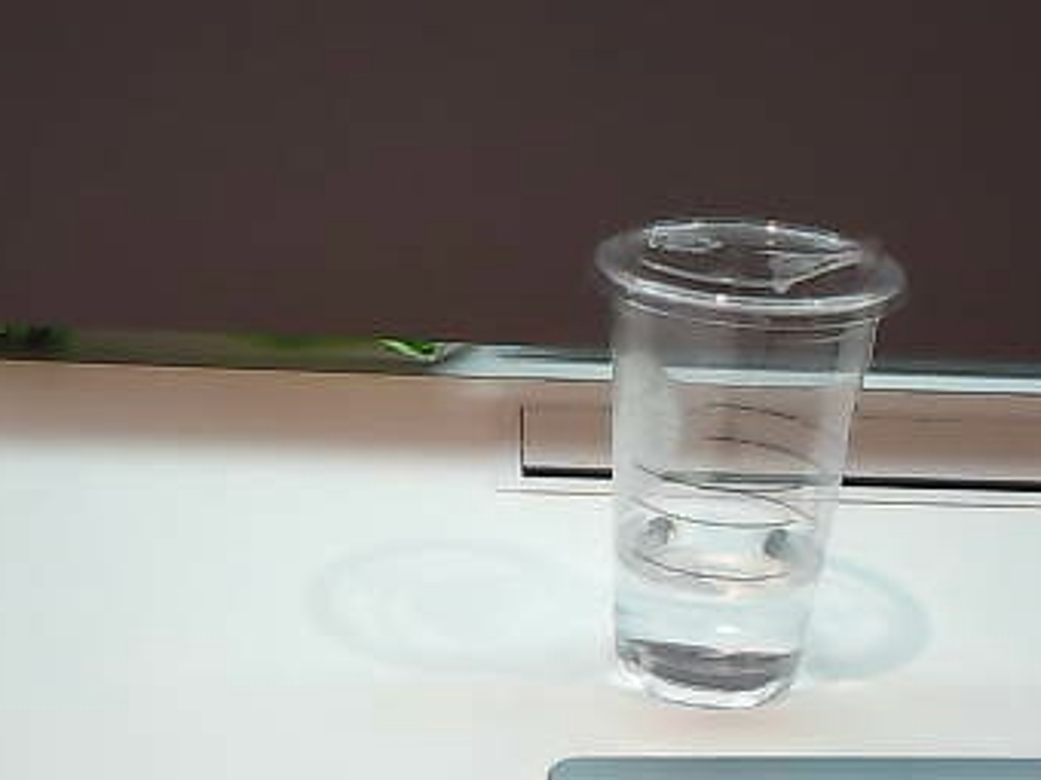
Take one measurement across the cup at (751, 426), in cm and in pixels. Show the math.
Physical span ~ 15.9 cm
Edges: (751, 221), (751, 705)
Span in the image = 705 - 221 = 484 px
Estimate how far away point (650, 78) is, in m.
0.670
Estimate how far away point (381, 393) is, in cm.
71.5
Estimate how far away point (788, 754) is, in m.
0.437
